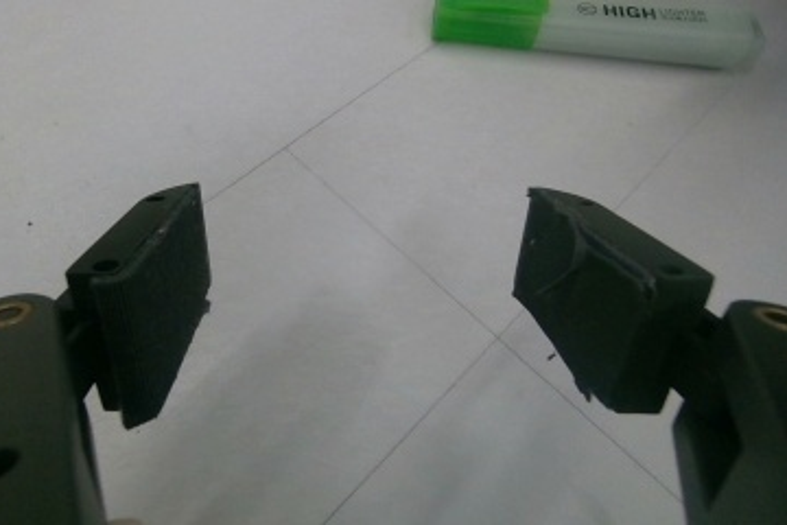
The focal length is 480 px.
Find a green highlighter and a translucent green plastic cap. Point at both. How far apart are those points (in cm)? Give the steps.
Green highlighter: at (694, 33), depth ≈ 17.1 cm
Translucent green plastic cap: at (503, 31), depth ≈ 17.9 cm
Offset in the image plane ≈ 6.7 cm
Depth offset = 17.9 - 17.1 = 0.8 cm
Total distance = sqrt(offset in the image plane^2 + depth offset^2) = sqrt(6.7^2 + 0.8^2) = 6.7 cm
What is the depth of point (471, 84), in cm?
17.8
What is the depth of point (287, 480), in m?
0.117
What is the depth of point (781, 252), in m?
0.148
